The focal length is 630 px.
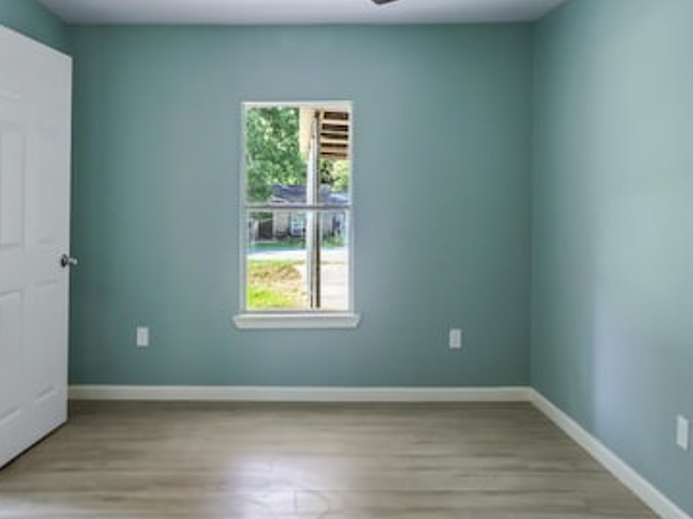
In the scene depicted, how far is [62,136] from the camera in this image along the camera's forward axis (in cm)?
342

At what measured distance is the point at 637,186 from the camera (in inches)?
113

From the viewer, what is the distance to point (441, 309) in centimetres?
413

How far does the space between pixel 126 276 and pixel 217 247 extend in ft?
2.00

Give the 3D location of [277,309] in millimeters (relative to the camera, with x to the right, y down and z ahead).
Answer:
(-461, 323, 4167)

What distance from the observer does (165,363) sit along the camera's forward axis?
13.4 ft

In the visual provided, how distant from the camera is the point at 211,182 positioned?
13.2 feet

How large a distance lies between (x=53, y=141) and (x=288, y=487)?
7.08 ft

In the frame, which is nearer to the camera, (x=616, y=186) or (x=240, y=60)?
(x=616, y=186)

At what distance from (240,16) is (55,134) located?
4.19 feet

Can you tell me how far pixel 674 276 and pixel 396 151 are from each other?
1.91 meters

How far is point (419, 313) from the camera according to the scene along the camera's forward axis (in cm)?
413

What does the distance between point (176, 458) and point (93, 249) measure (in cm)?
156

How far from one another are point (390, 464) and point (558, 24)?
2618 mm

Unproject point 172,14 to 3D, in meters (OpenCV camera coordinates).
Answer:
(-1.04, -1.46, 3.65)

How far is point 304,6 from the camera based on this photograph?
351 cm

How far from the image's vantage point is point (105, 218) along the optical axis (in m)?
4.00

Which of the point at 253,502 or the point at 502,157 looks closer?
the point at 253,502

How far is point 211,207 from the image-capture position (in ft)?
13.2

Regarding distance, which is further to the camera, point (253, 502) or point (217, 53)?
point (217, 53)

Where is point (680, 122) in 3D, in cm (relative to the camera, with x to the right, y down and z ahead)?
(134, -55, 255)
